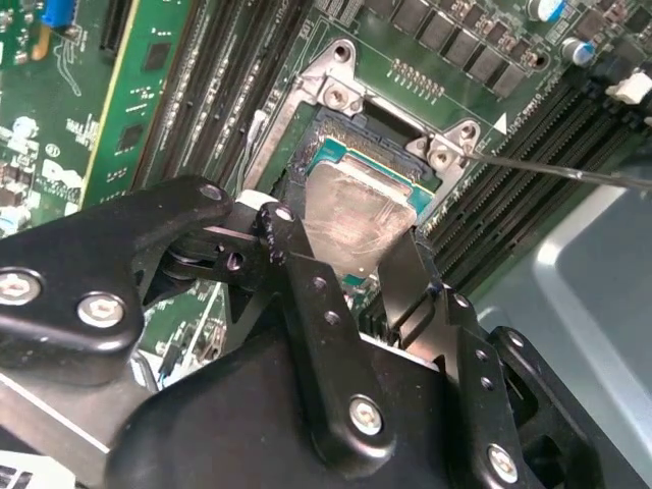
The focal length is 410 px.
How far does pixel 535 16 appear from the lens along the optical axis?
5.01 inches

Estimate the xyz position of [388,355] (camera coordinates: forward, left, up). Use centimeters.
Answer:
(8.8, -1.4, -2.5)

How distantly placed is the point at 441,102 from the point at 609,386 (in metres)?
0.11

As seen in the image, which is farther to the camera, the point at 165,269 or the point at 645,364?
the point at 645,364

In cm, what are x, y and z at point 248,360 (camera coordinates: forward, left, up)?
(6.9, 1.3, -2.0)

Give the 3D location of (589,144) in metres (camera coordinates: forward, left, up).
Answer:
(0.155, -0.103, 0.038)

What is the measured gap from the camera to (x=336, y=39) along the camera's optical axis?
0.445 ft

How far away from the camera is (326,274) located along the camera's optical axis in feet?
0.30

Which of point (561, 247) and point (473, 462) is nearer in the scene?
point (473, 462)

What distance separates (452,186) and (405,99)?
1.64 inches

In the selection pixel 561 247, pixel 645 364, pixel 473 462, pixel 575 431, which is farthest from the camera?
pixel 561 247

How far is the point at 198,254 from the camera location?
3.97 inches

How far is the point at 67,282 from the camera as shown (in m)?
0.06

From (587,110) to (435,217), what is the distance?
0.07 metres

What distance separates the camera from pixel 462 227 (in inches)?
7.01

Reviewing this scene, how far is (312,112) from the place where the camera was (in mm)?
150

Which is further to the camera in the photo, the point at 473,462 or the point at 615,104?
the point at 615,104

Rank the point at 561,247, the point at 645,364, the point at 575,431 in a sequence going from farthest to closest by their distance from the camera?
the point at 561,247 > the point at 645,364 > the point at 575,431

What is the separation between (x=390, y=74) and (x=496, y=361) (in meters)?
0.10

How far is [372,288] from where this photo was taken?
0.20 m

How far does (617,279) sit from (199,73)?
170mm

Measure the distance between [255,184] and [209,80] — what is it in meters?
0.04

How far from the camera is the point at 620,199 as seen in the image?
6.37 inches
